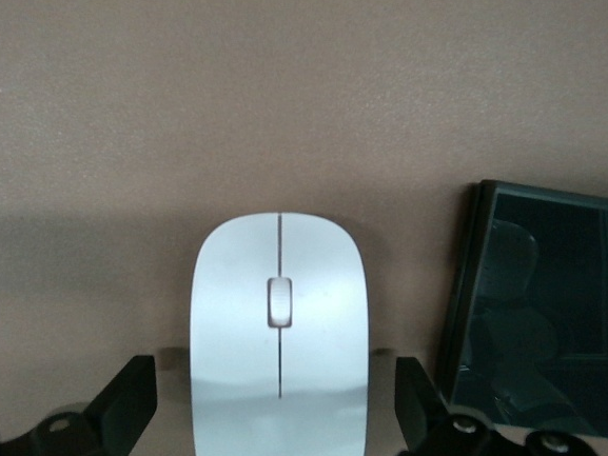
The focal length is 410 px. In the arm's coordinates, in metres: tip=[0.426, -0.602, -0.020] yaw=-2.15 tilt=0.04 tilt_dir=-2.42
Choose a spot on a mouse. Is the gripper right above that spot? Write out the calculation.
Mouse: at (278, 349)
Going straight down, the gripper lands at: (275, 381)
Gap right in the image: about 0.003 m
Gap up in the image: about 0.028 m
Image right, in the arm's axes = (cos(yaw), sin(yaw)) = (cos(-2.15), sin(-2.15)) = (-0.547, -0.837)
Image up, in the arm's axes = (-sin(yaw), cos(yaw)) = (0.837, -0.547)
Move = gap right * image right + gap up * image up = 0.003 * (-0.547, -0.837) + 0.028 * (0.837, -0.547) = (0.022, -0.018) m
Goal = tip + move = (0.426, -0.602) + (0.022, -0.018) = (0.448, -0.620) m
Distance to move = sqrt(0.022^2 + (-0.018)^2) = 0.028 m
Lined up (within 0.02 m)? 0.028 >= 0.02, so no
